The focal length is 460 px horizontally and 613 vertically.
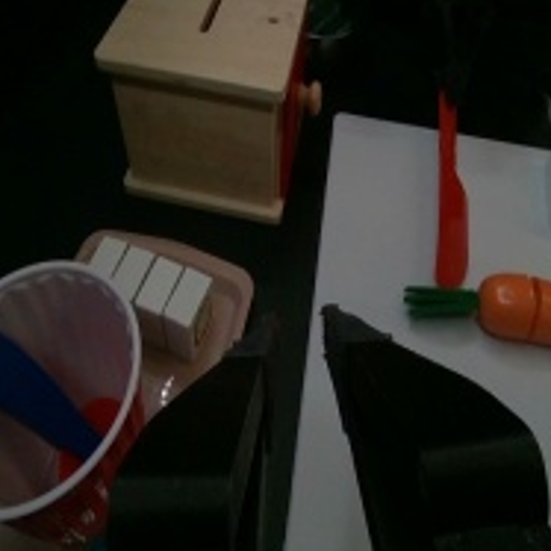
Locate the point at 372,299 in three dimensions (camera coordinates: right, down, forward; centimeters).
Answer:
(7.9, 1.4, 37.3)

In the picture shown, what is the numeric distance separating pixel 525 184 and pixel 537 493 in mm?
432

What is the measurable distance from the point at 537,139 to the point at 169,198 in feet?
1.254

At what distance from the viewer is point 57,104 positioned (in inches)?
18.90

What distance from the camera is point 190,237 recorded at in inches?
15.73

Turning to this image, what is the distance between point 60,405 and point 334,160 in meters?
0.291

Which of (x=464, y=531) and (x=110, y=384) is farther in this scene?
(x=110, y=384)

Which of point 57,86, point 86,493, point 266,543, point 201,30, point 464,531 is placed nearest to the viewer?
point 464,531

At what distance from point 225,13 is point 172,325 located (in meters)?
0.201

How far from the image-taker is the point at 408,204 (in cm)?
42.2

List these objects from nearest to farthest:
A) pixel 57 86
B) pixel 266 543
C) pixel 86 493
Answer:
1. pixel 86 493
2. pixel 266 543
3. pixel 57 86

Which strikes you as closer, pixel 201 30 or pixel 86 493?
pixel 86 493

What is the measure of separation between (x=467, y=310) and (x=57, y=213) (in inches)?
13.77

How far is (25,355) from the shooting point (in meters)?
0.250

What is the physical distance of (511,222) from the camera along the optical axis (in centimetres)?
41.6

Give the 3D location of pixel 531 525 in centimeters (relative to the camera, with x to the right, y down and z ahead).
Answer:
(4.0, 2.9, 7.1)

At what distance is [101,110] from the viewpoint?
47.8cm

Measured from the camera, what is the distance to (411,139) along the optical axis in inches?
18.36

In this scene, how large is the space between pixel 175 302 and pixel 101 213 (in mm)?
138

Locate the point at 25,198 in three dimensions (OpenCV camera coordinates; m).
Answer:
(-0.223, -0.051, 0.417)

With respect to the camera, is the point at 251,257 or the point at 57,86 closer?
the point at 251,257

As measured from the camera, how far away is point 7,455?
0.253 meters

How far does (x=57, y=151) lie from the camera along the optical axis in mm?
447
